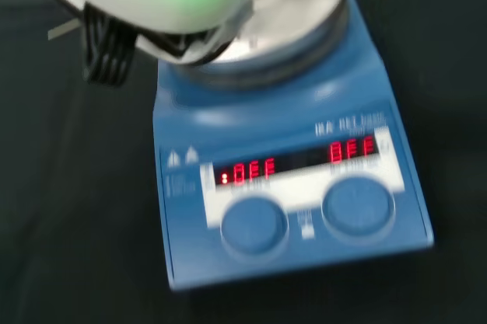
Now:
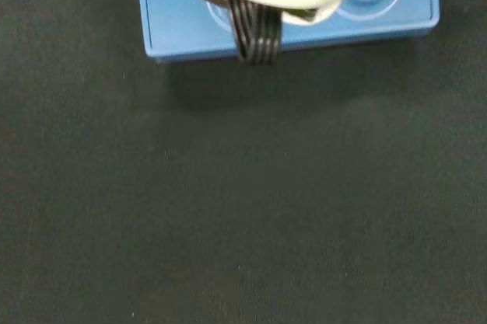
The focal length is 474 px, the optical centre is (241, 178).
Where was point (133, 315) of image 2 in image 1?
out of view
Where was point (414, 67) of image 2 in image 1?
[415, 275]
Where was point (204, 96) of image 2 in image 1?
[219, 318]
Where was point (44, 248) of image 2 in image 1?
out of view
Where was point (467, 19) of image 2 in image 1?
[456, 224]
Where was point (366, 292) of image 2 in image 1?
out of view
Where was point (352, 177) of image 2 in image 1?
out of view
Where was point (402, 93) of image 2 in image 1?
[408, 302]
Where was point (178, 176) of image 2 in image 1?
out of view
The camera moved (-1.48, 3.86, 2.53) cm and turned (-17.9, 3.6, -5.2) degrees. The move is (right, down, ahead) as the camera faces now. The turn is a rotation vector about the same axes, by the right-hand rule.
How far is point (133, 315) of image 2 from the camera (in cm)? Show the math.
Same point in image 1: out of view, so can't triangulate
Depth ≈ 25.0 cm
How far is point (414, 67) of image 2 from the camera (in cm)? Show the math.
Same point in image 1: (415, 275)
Lens distortion: small
Without the rotation = (415, 275) rotated by (17.9, -3.6, 5.2) degrees = (376, 139)
Parallax in y = 139 - 67 = 72 px
Pixels from centre = 139 - 178 = -39 px
Depth = (focal length · move down - pixels from centre · move ahead) / parallax = (474 · 3.86 - (-39) · 2.53) / 72 = (1829.64 - (-98.67)) / 72 = 1928.31 / 72 = 26.8 cm
